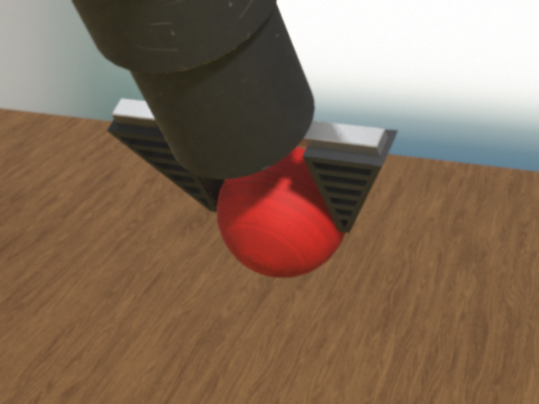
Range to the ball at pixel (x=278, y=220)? In camera coordinates, the ball at pixel (x=278, y=220) has a depth of 0.56 metres.
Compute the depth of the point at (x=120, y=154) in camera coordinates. The camera sees the point at (x=120, y=154) at a depth of 4.40 metres.
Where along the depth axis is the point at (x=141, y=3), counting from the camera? From the lens, the point at (x=141, y=3) is about 0.45 metres away.
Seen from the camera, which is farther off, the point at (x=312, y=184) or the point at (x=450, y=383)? Of the point at (x=312, y=184) and the point at (x=450, y=383), the one with the larger depth is the point at (x=450, y=383).
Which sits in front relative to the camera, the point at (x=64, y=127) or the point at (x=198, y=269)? Of the point at (x=64, y=127) and the point at (x=198, y=269), the one in front from the camera's view is the point at (x=198, y=269).
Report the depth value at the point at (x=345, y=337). The image puts the point at (x=345, y=337) at a depth of 3.11 metres.
